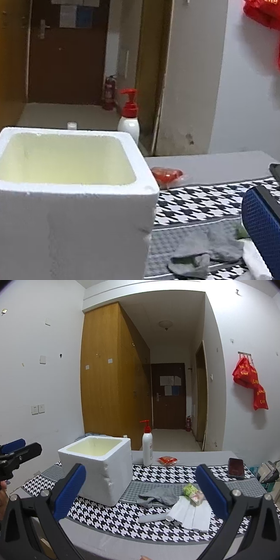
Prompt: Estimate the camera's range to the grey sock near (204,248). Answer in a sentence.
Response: It's roughly 1.4 feet from the lens.

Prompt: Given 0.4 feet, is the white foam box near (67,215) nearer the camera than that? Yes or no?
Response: No.

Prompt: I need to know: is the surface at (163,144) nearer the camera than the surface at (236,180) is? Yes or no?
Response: No.

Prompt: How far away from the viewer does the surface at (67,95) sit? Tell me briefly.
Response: Estimated at 13.3 feet.

